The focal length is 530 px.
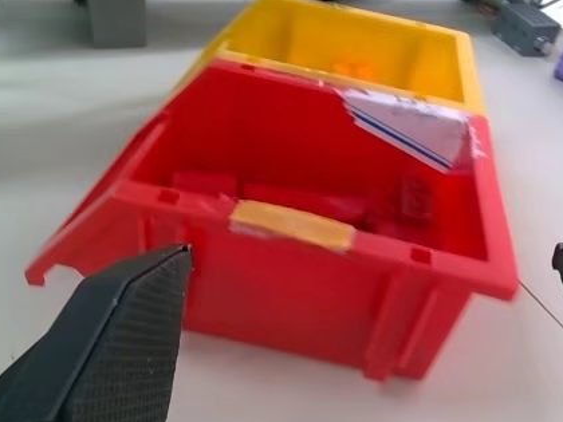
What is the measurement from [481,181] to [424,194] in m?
0.049

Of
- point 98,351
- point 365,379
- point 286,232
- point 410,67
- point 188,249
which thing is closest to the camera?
point 98,351

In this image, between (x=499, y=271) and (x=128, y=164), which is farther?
(x=128, y=164)

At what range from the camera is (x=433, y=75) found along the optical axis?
0.362m

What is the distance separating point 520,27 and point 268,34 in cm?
37.0

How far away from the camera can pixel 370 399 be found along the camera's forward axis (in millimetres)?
215

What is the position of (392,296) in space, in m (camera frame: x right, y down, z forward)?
(0.039, 0.030, 0.182)

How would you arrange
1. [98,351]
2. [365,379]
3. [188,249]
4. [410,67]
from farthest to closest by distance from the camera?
1. [410,67]
2. [365,379]
3. [188,249]
4. [98,351]

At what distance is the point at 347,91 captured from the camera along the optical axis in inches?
10.06

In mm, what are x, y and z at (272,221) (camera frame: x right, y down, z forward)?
(-3, 4, 178)

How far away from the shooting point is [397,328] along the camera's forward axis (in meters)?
0.192

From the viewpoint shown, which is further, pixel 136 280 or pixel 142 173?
pixel 142 173

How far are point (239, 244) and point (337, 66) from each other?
218mm

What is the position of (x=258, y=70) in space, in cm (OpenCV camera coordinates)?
(-1.1, -6.7, 25.7)

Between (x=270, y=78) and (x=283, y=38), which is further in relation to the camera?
(x=283, y=38)

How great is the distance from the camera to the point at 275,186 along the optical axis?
287 mm

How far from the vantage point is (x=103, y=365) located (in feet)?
0.216

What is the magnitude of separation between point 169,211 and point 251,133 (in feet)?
0.336

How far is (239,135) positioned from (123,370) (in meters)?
0.211

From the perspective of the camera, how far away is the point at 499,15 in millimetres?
627

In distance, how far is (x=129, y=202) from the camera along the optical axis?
7.15 inches

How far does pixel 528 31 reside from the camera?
0.582 m

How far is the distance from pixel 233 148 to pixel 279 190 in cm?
3.4
